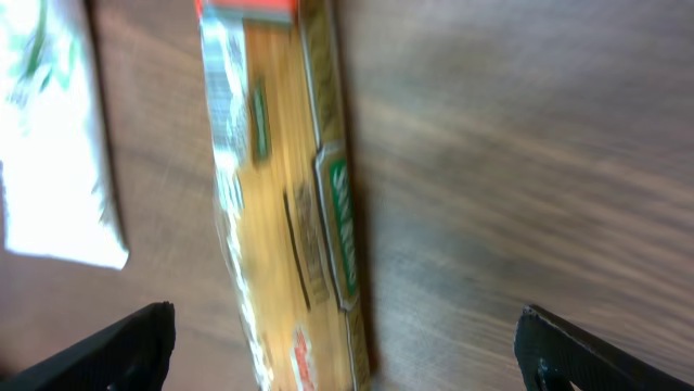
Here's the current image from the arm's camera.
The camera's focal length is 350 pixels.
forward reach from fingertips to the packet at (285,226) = 0.05m.
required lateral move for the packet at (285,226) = Left.
